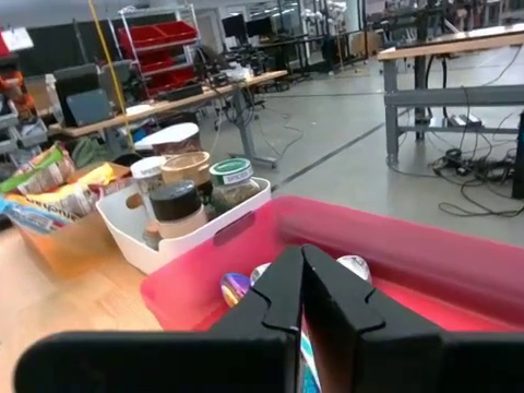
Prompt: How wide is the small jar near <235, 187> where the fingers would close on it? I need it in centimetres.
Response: 4.6 cm.

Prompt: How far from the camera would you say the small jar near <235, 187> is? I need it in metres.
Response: 0.359 m.

